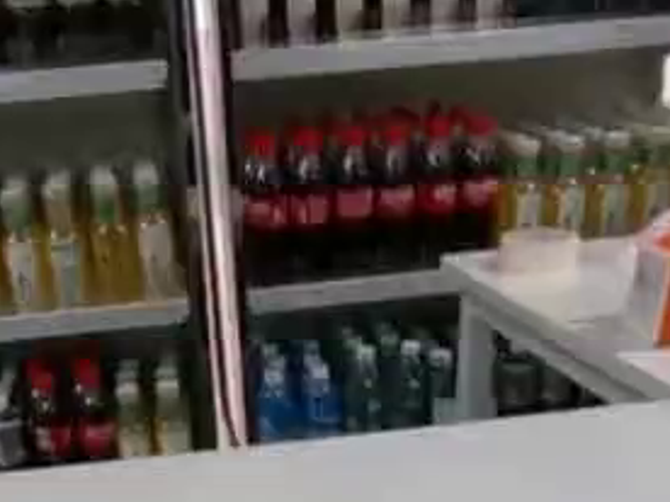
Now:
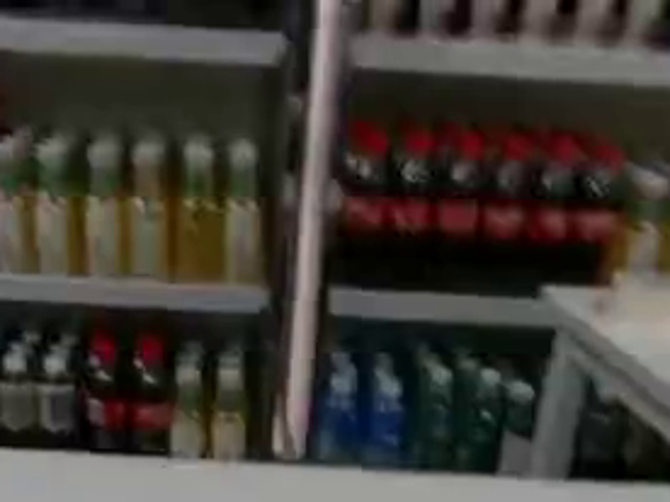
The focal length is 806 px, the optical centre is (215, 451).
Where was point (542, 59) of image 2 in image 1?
[407, 48]
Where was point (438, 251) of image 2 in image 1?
[341, 238]
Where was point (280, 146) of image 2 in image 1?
[179, 163]
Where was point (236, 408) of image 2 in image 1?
[178, 416]
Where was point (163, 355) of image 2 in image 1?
[101, 376]
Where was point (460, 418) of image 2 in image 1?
[388, 389]
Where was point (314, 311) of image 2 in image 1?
[235, 311]
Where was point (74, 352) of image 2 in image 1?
[15, 387]
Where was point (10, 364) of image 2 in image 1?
out of view
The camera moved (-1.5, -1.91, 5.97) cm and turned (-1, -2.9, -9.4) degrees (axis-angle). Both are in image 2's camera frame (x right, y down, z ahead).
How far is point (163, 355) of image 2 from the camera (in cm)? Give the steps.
Same point in image 1: (101, 376)
Lens distortion: small
With the camera's turn undone = (101, 376) rotated by (1, 2.9, 9.4) degrees = (157, 348)
Parallax in y = 348 - 355 = -7 px, too small to triangulate
Depth by eye: about 136.6 cm
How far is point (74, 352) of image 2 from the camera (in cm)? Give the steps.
Same point in image 1: (15, 387)
Lens distortion: small
With the camera's turn undone = (15, 387) rotated by (1, 2.9, 9.4) degrees = (71, 345)
Parallax in y = 345 - 352 = -7 px, too small to triangulate
Depth by eye: about 138.6 cm
